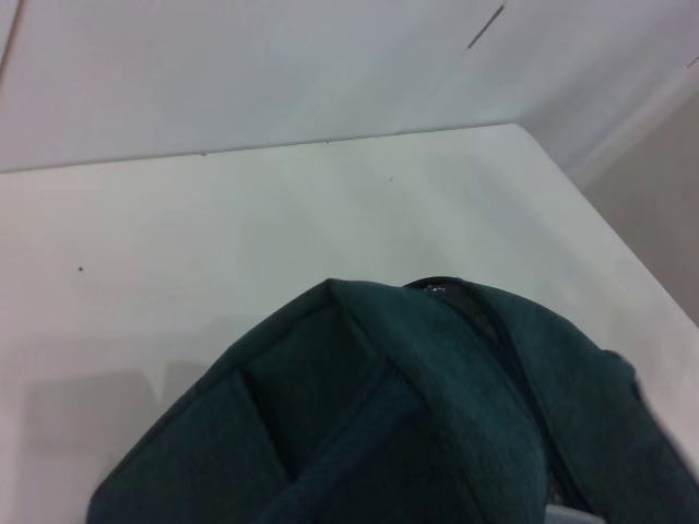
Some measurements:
How far is the wall @ column 274, row 67 from me, looking through this camera? Report lengths in cm. Roughly is fine.
42 centimeters
Is the spot at column 646, row 85 farther from the camera than the spot at column 435, row 44? Answer yes or no.
Yes
Which one's nearer, the spot at column 688, row 235 or the spot at column 381, row 110?
The spot at column 381, row 110
Report the depth value at the spot at column 156, row 55. Report lengths in cm. Roughly is fine.
35 centimeters
Calculate the distance from the spot at column 457, row 54 to the wall @ column 274, row 67. Report lengths in cm. Roughly is fine.
19 centimeters
Camera-to-spot at column 202, row 295 range? Report lengths in cm. Roughly is fine.
39 centimeters
Please verify whether the lens is less than 130 centimeters from the spot at column 457, row 54. Answer yes or no.
Yes
